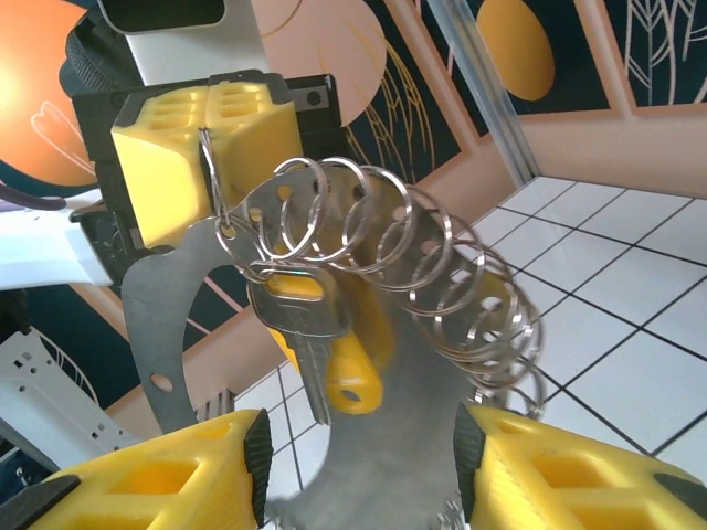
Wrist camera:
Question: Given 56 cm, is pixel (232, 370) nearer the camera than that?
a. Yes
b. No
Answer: b

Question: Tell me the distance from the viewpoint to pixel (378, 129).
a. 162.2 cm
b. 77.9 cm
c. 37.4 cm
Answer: b

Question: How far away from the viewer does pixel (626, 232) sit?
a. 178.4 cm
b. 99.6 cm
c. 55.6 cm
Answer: c

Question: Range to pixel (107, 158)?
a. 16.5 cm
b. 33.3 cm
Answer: a

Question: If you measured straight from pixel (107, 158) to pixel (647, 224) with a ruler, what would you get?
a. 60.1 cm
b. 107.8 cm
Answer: a

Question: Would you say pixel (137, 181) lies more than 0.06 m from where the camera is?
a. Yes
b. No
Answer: a

